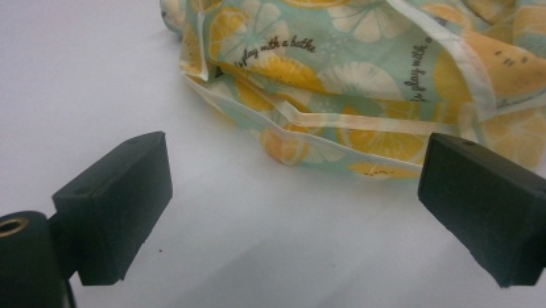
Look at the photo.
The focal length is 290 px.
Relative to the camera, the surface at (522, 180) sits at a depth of 2.5 inches.
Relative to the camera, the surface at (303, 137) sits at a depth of 5.1 inches.
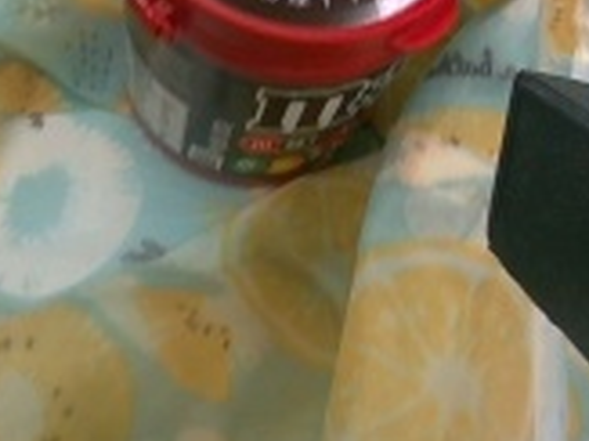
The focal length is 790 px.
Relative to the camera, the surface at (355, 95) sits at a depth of 6.2 inches.
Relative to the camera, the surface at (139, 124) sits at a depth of 7.6 inches.
